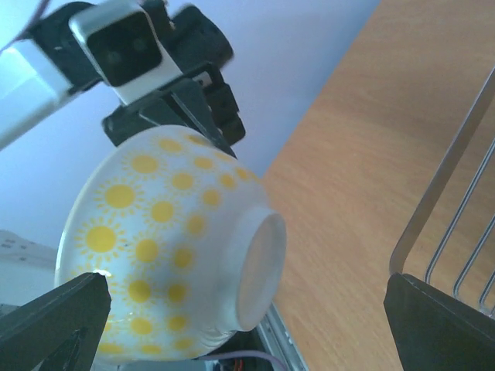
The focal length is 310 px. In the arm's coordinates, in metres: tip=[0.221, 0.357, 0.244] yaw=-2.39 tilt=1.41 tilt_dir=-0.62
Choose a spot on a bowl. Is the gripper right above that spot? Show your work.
Bowl: pixel (170, 247)
Where the gripper would land: below the image
Offset right in the image ≈ -0.014 m
Offset up in the image ≈ 0.013 m
Image right, in the arm's axes = (cos(yaw), sin(yaw)) = (cos(-2.39), sin(-2.39)) = (-0.731, -0.683)
Image up, in the arm's axes = (-sin(yaw), cos(yaw)) = (0.683, -0.731)
Move = offset right × image right + offset up × image up = -0.014 × (-0.731, -0.683) + 0.013 × (0.683, -0.731) = (0.019, 0.000) m
Target = tip + move = (0.221, 0.357) + (0.019, 0.000) = (0.240, 0.357) m
Distance to move = √(0.019² + 0.000²) = 0.019 m
Lined up (within 0.02 m)? 0.019 < 0.02, so yes
